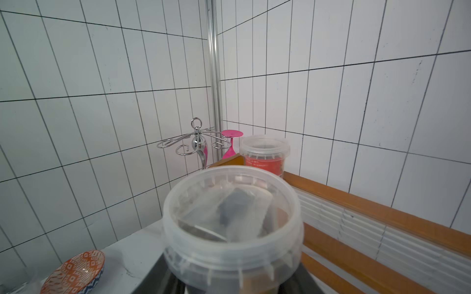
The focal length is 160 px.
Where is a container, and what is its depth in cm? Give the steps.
Pixel: (264, 151)
Edges: (239, 144), (285, 158)
Apparent size = √((285 - 239)² + (158 - 144)²) = 48 px
Actual size ≈ 6.2 cm
Depth = focal length · actual size / apparent size = 160 · 6.2 / 48 = 20.7 cm
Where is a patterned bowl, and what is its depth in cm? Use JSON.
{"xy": [74, 279], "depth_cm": 39.8}
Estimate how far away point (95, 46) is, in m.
0.46
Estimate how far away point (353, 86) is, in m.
0.36
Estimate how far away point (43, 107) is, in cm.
42.0
